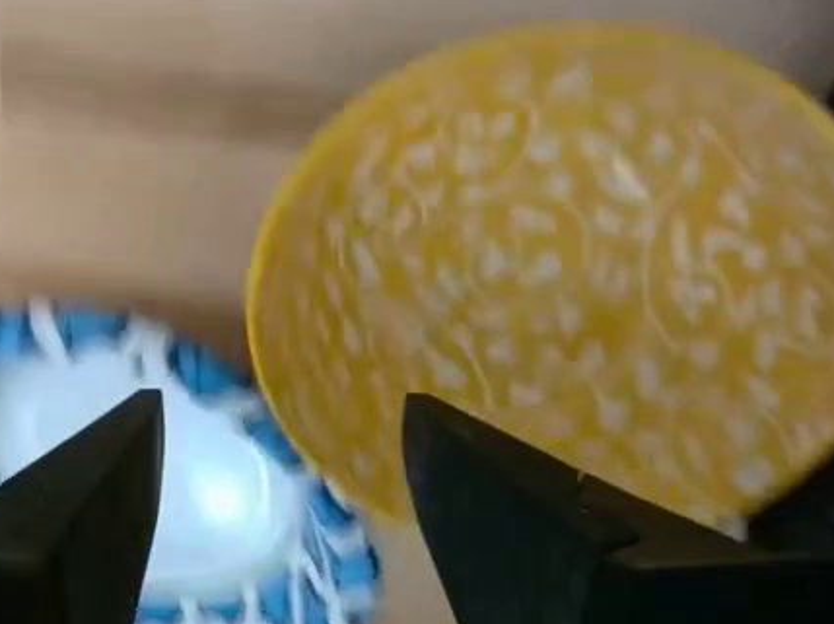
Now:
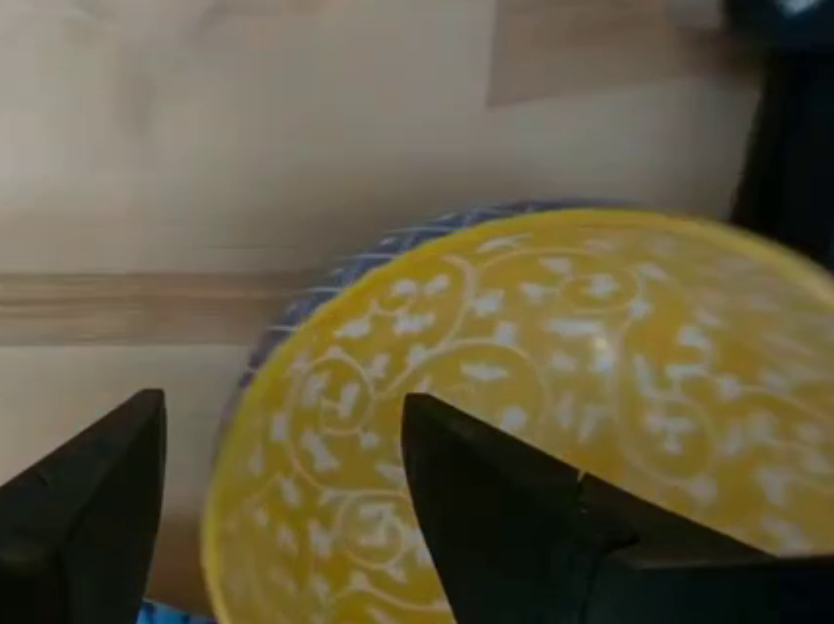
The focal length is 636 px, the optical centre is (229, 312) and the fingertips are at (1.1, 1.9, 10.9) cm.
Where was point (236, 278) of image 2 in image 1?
[324, 93]
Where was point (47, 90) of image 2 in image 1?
out of view
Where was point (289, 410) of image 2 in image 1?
[345, 218]
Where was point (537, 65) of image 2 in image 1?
out of view
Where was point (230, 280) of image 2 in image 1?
[319, 94]
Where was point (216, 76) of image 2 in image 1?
out of view
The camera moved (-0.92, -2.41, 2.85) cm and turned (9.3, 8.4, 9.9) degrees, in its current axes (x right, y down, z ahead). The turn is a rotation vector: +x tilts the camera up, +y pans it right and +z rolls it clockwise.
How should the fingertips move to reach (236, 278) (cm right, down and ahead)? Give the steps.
Same point in image 1: (324, 93)
Lens distortion: small
With the camera's turn undone = (324, 93) rotated by (-9.3, -8.4, -9.9) degrees = (200, 200)
Disparity in y = 200 - 278 = -78 px
Pixels from centre = 200 - 312 = -112 px
Depth = (focal length × move down - pixels from centre × move ahead) / disparity = (636 × (-2.41) - (-112) × 2.85) / (-78) = (-1532.76 - (-319.2)) / (-78) = -1213.56 / (-78) = 15.6 cm
Right of the camera = (x - centre x) × depth / focal length = (236 - 229) × 15.6 / 636 = 0.2 cm
Down from the camera = (y - centre y) × depth / focal length = (278 - 312) × 15.6 / 636 = -0.8 cm
Offset = (right, down, depth) - fingertips = (0.2, -0.8, 15.6) - (1.1, 1.9, 10.9) = (-0.9, -2.7, 4.7) cm
Between the fingers? no
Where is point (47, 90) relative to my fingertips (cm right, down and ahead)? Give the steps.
Same point in image 1: out of view, so can't triangulate
Depth by eye ≈ 14.0 cm
Right of the camera = (x - centre x) × depth / focal length = (47 - 229) × 14.0 / 636 = -4.0 cm
Down from the camera = (y - centre y) × depth / focal length = (90 - 312) × 14.0 / 636 = -4.9 cm
Offset = (right, down, depth) - fingertips = (-4.0, -4.9, 14.0) - (1.1, 1.9, 10.9) = (-5.1, -6.8, 3.1) cm
Between the fingers? no
